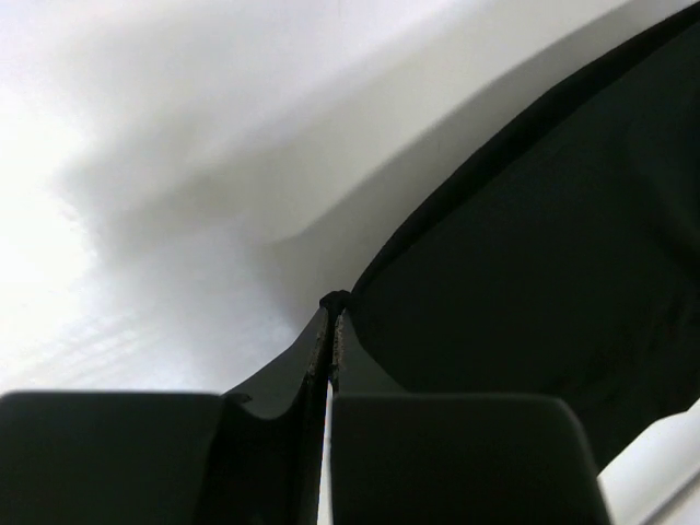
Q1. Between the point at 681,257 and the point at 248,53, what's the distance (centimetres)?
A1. 29.5 centimetres

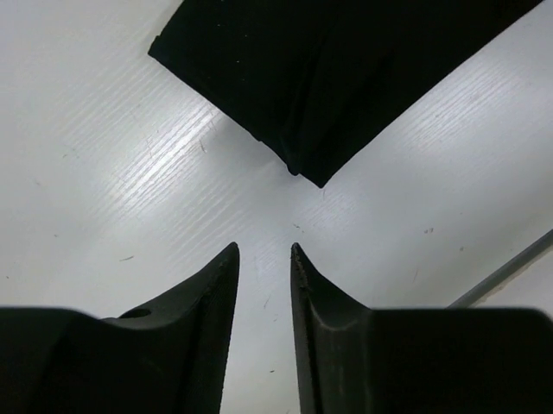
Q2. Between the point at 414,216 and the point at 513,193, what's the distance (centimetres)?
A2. 9.4 centimetres

